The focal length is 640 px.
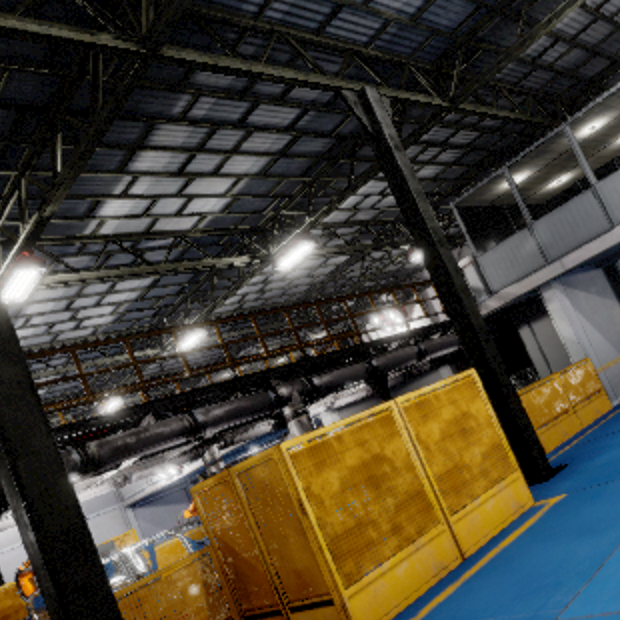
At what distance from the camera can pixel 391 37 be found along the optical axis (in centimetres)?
1334

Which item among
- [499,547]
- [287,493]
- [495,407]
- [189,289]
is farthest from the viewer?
[189,289]

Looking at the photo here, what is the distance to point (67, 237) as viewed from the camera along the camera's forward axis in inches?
646

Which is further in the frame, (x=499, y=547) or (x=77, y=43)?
(x=77, y=43)

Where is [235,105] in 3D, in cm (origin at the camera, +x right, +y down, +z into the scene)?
(-141, -414, 1370)

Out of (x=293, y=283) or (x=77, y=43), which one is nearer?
(x=77, y=43)

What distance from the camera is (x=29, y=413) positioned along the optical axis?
637cm

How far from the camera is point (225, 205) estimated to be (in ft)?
59.1

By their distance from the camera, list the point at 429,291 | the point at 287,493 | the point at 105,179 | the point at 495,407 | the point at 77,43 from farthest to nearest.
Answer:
the point at 429,291, the point at 105,179, the point at 495,407, the point at 77,43, the point at 287,493

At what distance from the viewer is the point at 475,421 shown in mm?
9168

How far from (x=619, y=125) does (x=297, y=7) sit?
10.7 metres

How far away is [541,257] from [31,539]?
1430cm

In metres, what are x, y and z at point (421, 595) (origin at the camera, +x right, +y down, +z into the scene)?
(1.32, 3.35, 7.21)

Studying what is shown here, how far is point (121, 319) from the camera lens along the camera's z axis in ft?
77.0

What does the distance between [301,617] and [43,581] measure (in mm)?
2726

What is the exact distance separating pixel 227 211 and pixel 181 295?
20.1 feet

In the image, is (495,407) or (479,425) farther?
(495,407)

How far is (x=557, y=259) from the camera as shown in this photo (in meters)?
16.5

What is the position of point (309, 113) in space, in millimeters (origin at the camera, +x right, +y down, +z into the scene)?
(94, -4446, 15031)

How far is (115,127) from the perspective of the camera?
12994 millimetres

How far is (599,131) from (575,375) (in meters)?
7.04

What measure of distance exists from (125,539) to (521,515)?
13994 mm

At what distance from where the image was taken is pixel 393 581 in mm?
7089
